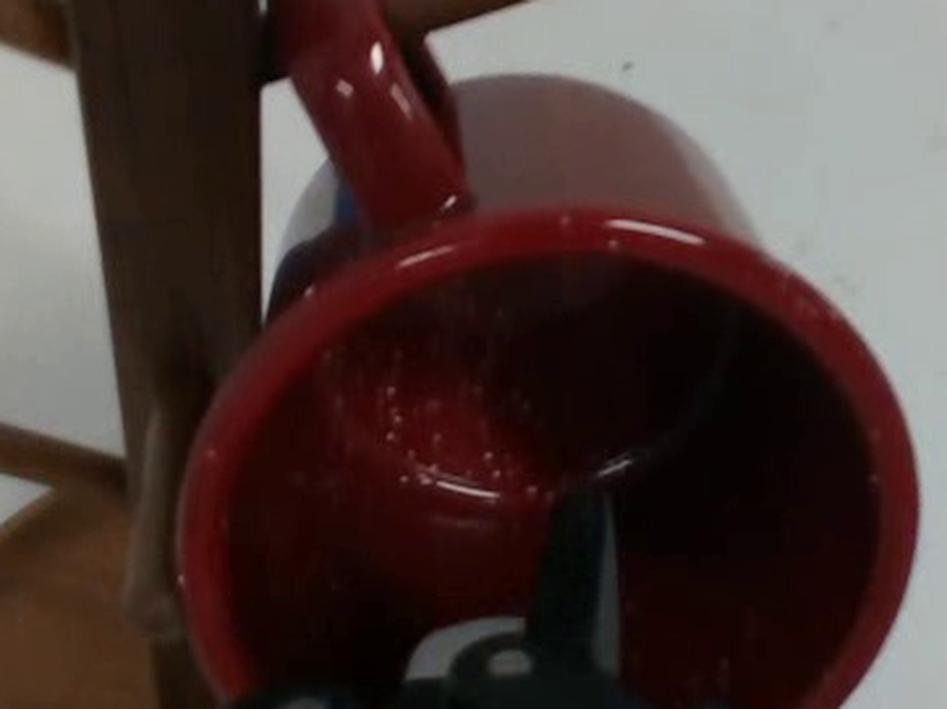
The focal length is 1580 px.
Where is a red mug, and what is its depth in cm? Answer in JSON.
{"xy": [540, 307], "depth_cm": 28.6}
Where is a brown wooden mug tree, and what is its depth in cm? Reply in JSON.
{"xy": [56, 705], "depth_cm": 40.8}
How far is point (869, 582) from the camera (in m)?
0.22
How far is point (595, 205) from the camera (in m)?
0.19
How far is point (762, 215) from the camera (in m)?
0.56
